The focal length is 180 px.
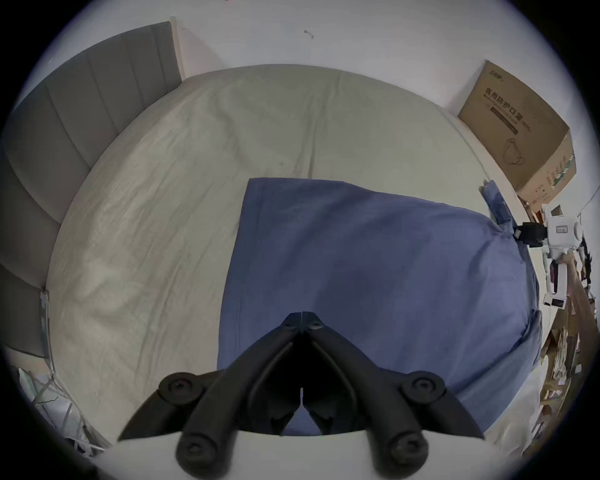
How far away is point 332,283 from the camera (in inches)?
5.86

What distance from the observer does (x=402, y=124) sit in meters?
0.304

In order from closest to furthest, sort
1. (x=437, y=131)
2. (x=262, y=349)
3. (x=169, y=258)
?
(x=262, y=349), (x=169, y=258), (x=437, y=131)

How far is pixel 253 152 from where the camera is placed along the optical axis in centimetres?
21.0

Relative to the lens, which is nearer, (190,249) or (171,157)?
(190,249)

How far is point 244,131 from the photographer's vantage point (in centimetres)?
23.1

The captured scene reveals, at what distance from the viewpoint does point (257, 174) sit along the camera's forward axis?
192 mm

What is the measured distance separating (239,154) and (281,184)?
81 millimetres

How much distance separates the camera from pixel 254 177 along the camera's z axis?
0.190 metres

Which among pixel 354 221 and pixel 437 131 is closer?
pixel 354 221

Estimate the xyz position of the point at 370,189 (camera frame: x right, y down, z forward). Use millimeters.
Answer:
(83, -61, 196)

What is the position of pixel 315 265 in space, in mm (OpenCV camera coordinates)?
(14, 21, 154)

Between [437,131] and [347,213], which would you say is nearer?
[347,213]

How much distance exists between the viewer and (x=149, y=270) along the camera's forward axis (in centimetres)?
13.4

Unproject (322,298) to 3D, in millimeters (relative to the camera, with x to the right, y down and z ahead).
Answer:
(19, 48, 144)

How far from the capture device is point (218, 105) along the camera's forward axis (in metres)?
0.280

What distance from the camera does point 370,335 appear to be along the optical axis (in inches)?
5.33

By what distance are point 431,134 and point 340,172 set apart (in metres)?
0.350

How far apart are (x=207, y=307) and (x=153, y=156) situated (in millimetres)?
269

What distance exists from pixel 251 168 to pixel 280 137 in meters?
0.078

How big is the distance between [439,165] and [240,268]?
374 mm

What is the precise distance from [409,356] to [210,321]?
0.184 m

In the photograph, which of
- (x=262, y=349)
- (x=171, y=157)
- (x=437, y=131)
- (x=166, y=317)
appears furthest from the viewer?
(x=437, y=131)
